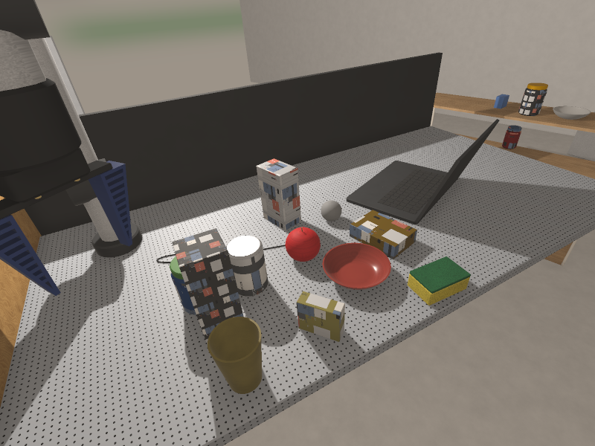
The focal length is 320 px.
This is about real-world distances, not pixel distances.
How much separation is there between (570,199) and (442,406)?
0.74 m

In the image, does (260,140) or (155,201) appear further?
(260,140)

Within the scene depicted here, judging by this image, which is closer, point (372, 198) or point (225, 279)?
point (225, 279)

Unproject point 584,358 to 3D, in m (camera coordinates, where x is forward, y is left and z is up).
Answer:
(1.154, -1.022, -0.484)

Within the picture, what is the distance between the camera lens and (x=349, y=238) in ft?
2.69

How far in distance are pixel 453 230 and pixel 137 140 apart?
89.7 centimetres

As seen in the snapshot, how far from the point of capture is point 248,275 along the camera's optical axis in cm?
63.8

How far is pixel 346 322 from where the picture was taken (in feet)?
1.99

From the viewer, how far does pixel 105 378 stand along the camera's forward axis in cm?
54.5

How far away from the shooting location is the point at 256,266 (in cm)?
63.6

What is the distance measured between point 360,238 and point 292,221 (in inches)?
7.37

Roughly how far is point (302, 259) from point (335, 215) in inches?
7.29

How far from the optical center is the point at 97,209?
2.494 ft

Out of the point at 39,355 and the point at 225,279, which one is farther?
the point at 39,355

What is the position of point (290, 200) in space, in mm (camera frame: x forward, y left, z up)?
(830, 18, 58)

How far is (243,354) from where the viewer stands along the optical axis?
0.54 m

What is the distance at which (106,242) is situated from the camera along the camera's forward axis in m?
0.81
